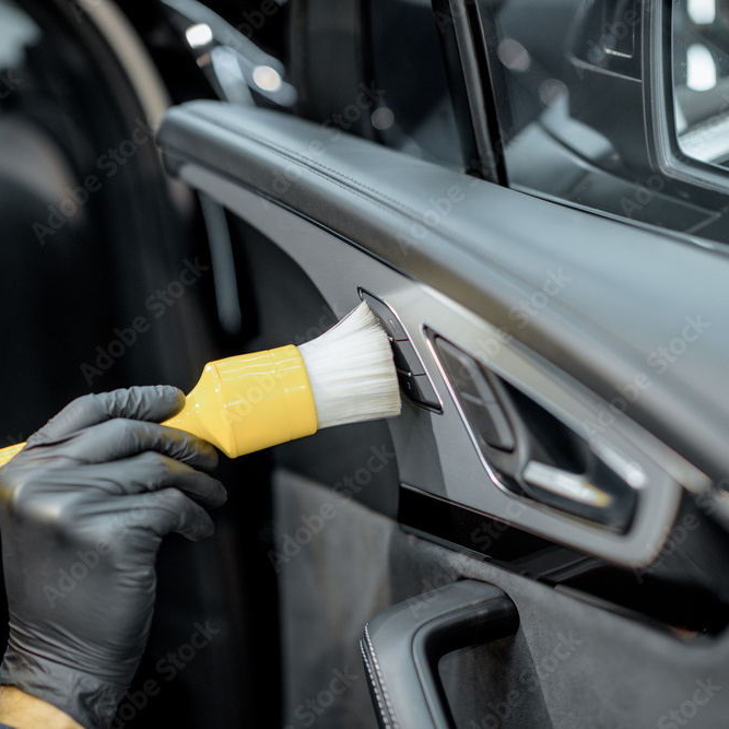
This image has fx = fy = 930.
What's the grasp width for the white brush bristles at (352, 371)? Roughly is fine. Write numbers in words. Five centimetres
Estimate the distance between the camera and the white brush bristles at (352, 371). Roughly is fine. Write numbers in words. Forty-three centimetres
